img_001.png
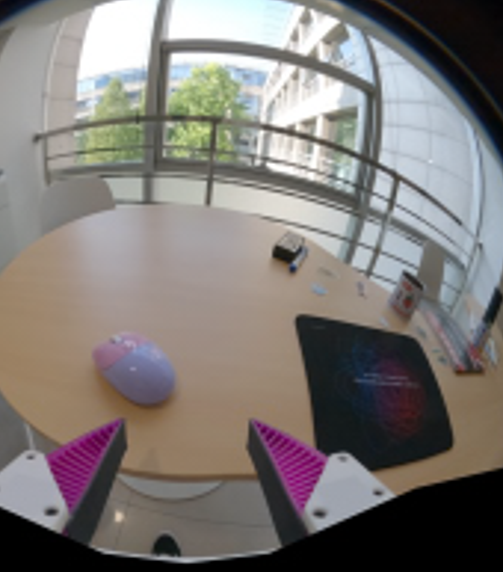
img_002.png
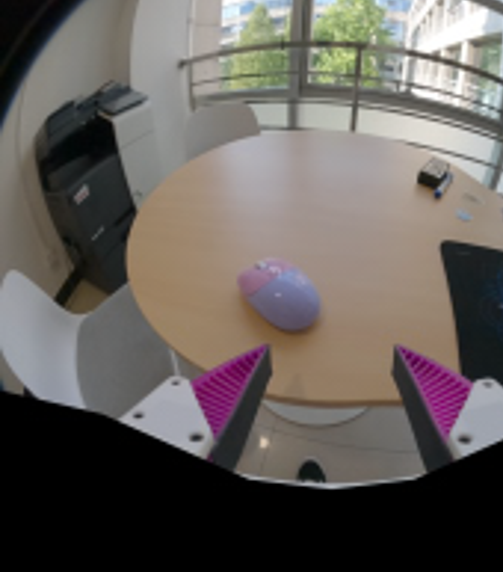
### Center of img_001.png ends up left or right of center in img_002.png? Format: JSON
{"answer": "right"}

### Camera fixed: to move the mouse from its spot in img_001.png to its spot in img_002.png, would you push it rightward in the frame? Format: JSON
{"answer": "yes"}

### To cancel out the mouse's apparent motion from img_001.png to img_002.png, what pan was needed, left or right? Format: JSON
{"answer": "right"}

